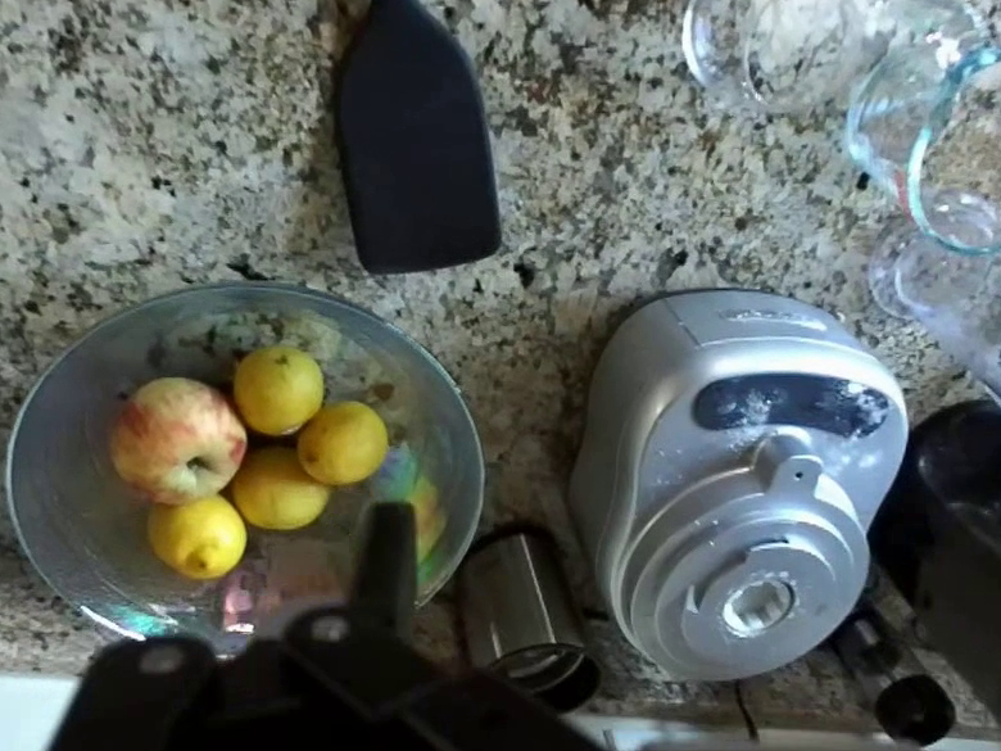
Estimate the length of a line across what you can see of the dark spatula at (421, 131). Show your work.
Actual size ≈ 9.0 cm
Edges: (339, 146), (485, 120)
Apparent size = √((485 - 339)² + (146 - 120)²) = 148 px
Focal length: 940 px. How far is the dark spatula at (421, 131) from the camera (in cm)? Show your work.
Depth = focal length × actual size / apparent size = 940 × 9.0 / 148 = 57.2 cm
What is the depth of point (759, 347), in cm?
59.1
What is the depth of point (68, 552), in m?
0.615
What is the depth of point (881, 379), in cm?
60.8
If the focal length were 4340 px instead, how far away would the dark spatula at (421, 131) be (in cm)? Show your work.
Depth = focal length × actual size / apparent size = 4340 × 9.0 / 148 = 263.9 cm
